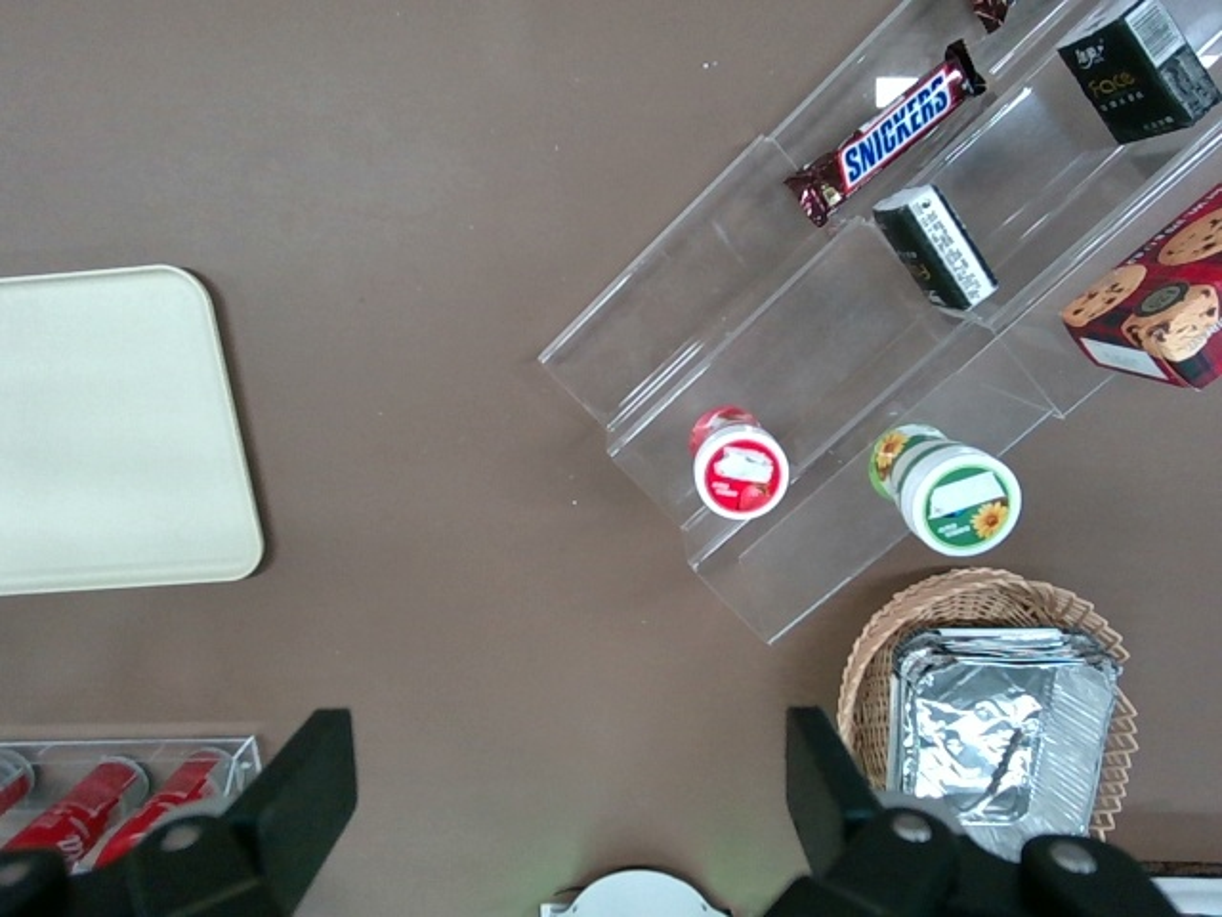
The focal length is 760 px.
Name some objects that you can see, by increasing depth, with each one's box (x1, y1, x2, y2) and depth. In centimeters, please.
- chocolate bar: [874, 185, 997, 309]; 41.0 cm
- chocolate bar: [785, 40, 985, 225]; 47.6 cm
- clear plastic bin: [540, 0, 1222, 640]; 57.0 cm
- wicker basket: [838, 569, 1138, 839]; 60.5 cm

